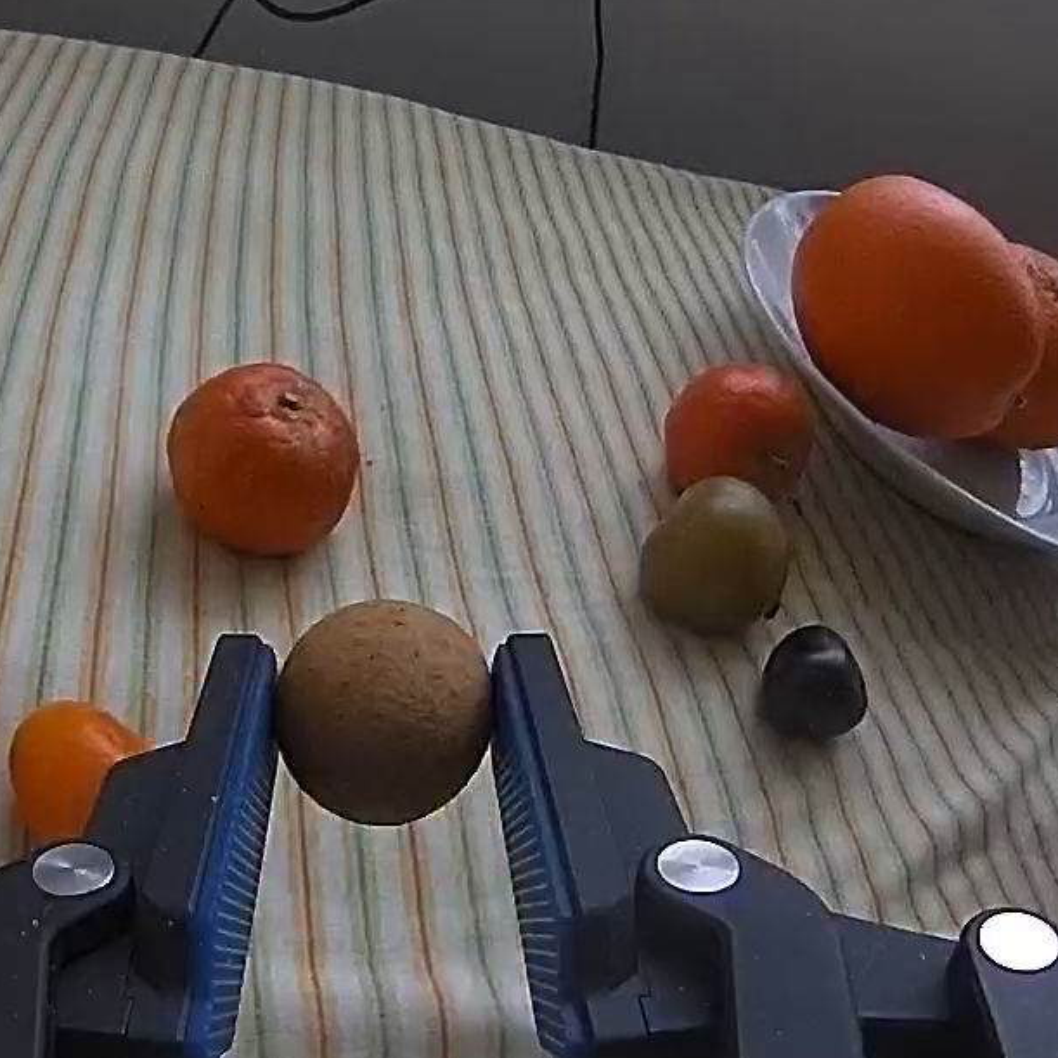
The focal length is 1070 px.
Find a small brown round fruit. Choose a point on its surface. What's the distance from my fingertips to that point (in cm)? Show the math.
Where the fingertips would meet: at (383, 668), depth: about 13.1 cm
Small brown round fruit: at (381, 683), depth: about 10.8 cm
Forward = object depth - fingertip depth = 10.8 - 13.1 = -2.3 cm
Right of the fingertips: about 0.0 cm
Down from the fingertips: about -0.4 cm
Total distance = sqrt(forward^2 + right^2 + down^2) = sqrt((-2.3)^2 + 0.0^2 + (-0.4)^2) = 2.3 cm
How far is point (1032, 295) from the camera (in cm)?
24.8
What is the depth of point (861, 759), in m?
0.205
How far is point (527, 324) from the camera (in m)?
0.303
